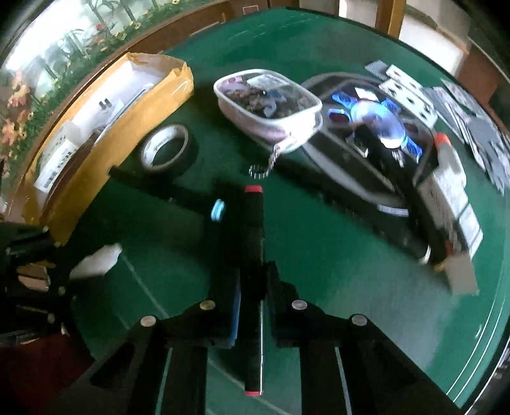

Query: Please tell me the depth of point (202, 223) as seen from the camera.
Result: Somewhere near 14.7 centimeters.
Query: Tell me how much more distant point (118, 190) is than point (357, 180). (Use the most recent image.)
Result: 3.2 centimeters farther.
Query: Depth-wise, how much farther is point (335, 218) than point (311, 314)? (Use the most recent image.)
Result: Around 6.1 centimeters, I think.
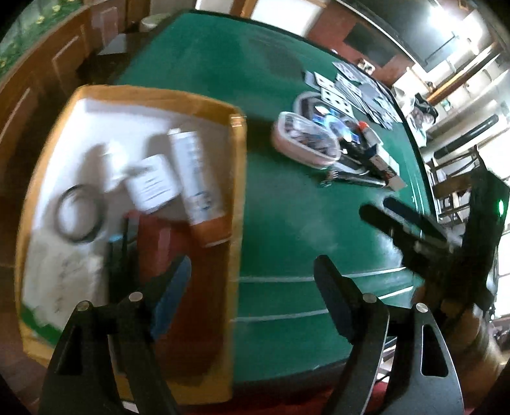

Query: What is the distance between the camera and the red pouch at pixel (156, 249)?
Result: Close to 15.9 centimeters.
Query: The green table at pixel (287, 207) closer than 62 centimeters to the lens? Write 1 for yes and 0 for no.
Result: 1
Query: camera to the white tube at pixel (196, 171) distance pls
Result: Looks like 19.2 centimeters.
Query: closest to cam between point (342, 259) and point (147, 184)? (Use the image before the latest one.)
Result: Should be point (342, 259).
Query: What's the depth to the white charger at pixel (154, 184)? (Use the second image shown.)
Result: Its depth is about 17.0 centimeters.
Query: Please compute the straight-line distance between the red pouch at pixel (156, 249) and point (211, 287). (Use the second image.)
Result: Close to 6.0 centimeters.
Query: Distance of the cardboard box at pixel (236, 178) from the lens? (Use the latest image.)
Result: That's 18.8 centimeters.
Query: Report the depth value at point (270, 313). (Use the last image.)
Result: Estimated at 20.1 centimeters.
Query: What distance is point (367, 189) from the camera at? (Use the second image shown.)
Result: Close to 31.6 centimeters.
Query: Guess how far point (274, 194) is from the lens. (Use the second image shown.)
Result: It's roughly 24.7 centimeters from the lens.
